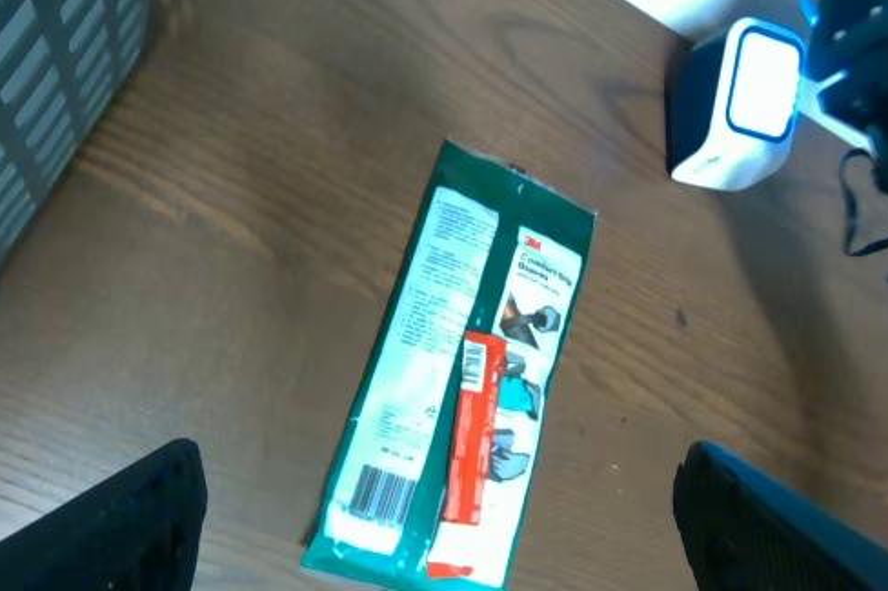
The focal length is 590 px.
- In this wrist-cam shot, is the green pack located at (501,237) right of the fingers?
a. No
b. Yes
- b. Yes
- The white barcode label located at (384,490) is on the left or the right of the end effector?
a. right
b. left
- b. left
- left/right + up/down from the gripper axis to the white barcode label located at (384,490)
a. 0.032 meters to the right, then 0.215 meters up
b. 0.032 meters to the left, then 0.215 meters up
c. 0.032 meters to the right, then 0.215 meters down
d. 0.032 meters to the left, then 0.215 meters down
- d. 0.032 meters to the left, then 0.215 meters down
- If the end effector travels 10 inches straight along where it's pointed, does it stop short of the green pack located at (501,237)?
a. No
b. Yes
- b. Yes
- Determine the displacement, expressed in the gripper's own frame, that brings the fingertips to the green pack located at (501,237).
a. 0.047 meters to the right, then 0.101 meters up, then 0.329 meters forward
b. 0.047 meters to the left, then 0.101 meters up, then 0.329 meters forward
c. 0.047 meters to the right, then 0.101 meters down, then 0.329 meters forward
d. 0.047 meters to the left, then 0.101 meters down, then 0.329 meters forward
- c. 0.047 meters to the right, then 0.101 meters down, then 0.329 meters forward
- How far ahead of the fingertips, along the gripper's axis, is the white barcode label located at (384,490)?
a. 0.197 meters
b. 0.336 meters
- a. 0.197 meters
